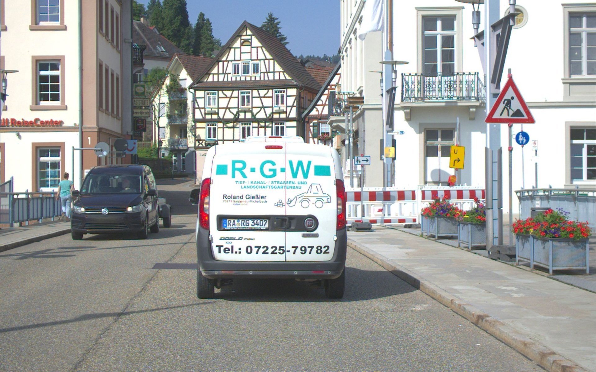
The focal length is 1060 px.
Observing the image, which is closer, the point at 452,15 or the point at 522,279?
the point at 522,279

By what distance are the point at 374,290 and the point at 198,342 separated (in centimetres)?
456

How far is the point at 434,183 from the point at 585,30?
6678 millimetres

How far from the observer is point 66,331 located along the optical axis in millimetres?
9922

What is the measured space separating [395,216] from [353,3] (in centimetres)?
2114

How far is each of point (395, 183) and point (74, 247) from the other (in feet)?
35.4

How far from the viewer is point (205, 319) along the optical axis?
418 inches

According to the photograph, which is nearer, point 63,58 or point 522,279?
point 522,279

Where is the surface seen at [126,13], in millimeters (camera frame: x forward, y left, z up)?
(50257, 8017, 7947)

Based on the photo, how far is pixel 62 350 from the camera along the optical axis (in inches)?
348

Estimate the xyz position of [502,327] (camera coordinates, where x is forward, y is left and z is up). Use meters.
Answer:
(9.70, -1.88, -1.32)

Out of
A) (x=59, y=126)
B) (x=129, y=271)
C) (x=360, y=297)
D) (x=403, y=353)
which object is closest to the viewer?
(x=403, y=353)

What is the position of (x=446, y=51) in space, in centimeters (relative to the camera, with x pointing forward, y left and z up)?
(3950, -558, 483)

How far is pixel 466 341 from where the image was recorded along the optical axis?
9504mm

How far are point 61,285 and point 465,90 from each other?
2184cm

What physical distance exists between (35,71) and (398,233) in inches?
902

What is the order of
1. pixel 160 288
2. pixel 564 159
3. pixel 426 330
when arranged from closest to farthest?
pixel 426 330
pixel 160 288
pixel 564 159

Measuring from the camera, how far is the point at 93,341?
9.32 meters

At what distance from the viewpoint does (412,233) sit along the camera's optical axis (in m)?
25.0

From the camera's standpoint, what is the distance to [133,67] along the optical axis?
2063 inches

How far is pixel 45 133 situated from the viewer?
141ft

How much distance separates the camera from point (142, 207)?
85.1 feet
